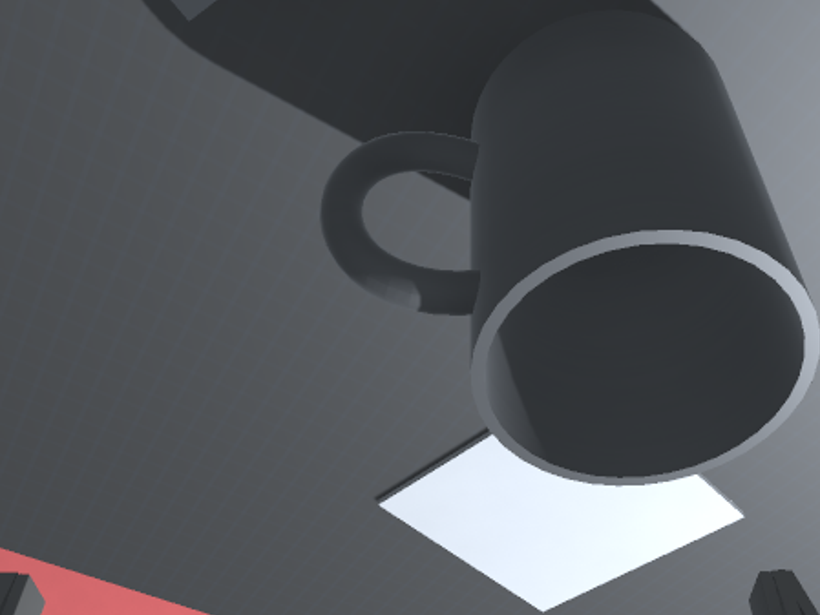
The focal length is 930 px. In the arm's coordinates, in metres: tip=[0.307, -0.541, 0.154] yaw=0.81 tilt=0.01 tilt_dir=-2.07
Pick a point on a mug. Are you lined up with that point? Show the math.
Mug: at (621, 322)
Going straight down, the gripper lands at: (433, 2)
Gap right in the picture: about 0.051 m
Gap up in the picture: about -0.071 m
Picture right, in the arm's axes = (cos(yaw), sin(yaw)) = (cos(0.81), sin(0.81)) = (0.689, 0.724)
Picture up, in the arm's axes = (-sin(yaw), cos(yaw)) = (-0.724, 0.689)
Move = gap right * picture right + gap up * picture up = 0.051 * (0.689, 0.724) + (-0.071) * (-0.724, 0.689) = (0.087, -0.012) m
New position = tip + move = (0.307, -0.541) + (0.087, -0.012) = (0.394, -0.553) m
Distance to move = sqrt(0.087^2 + (-0.012)^2) = 0.088 m
Lined up (within 0.02 m)? 0.088 >= 0.02, so no
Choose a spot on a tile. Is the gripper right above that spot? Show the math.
Tile: at (552, 521)
Going straight down, the gripper lands at: (433, 2)
Gap right in the picture: about 0.042 m
Gap up in the picture: about -0.208 m
Picture right, in the arm's axes = (cos(yaw), sin(yaw)) = (cos(0.81), sin(0.81)) = (0.689, 0.724)
Picture up, in the arm's axes = (-sin(yaw), cos(yaw)) = (-0.724, 0.689)
Move = gap right * picture right + gap up * picture up = 0.042 * (0.689, 0.724) + (-0.208) * (-0.724, 0.689) = (0.180, -0.113) m
New position = tip + move = (0.307, -0.541) + (0.180, -0.113) = (0.487, -0.654) m
Distance to move = sqrt(0.180^2 + (-0.113)^2) = 0.213 m
Lined up (within 0.02 m)? 0.213 >= 0.02, so no
